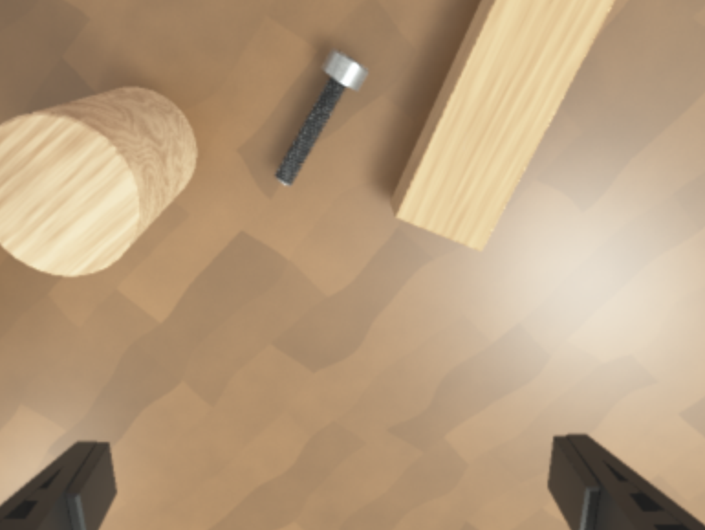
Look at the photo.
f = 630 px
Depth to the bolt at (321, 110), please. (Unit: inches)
8.8in.
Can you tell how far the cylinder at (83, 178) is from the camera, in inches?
6.4in.
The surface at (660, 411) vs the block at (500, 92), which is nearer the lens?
The block at (500, 92).
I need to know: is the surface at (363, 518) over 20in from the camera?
Nope.
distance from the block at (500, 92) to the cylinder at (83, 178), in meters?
0.134m.
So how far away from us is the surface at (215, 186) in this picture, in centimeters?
24.3cm.
